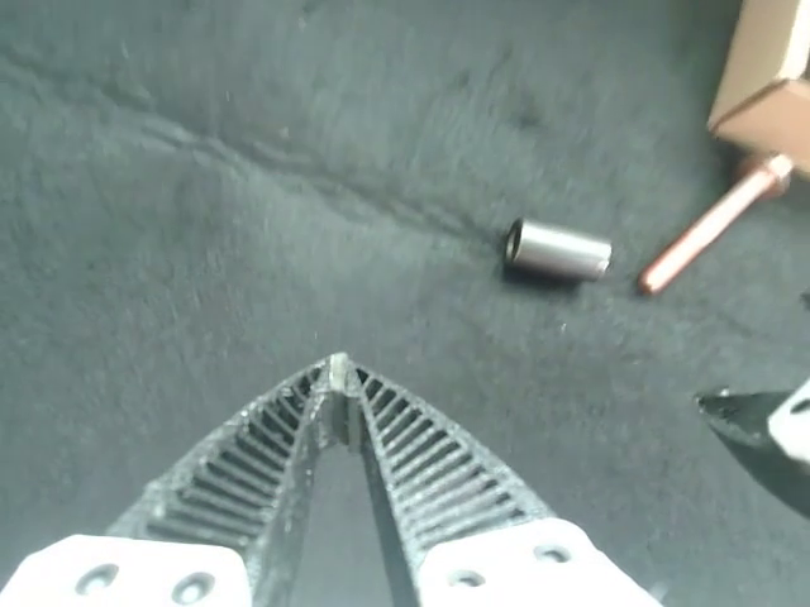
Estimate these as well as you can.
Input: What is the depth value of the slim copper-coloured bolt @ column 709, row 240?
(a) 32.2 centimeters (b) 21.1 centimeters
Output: (b) 21.1 centimeters
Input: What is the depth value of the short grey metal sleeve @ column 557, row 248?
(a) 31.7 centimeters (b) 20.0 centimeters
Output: (b) 20.0 centimeters
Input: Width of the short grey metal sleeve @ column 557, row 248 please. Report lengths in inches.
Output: 0.7 inches
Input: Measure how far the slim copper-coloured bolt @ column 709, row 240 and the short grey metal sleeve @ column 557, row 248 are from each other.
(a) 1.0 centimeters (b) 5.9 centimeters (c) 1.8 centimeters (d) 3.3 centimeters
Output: (b) 5.9 centimeters
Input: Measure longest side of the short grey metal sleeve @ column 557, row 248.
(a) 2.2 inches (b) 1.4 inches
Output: (b) 1.4 inches
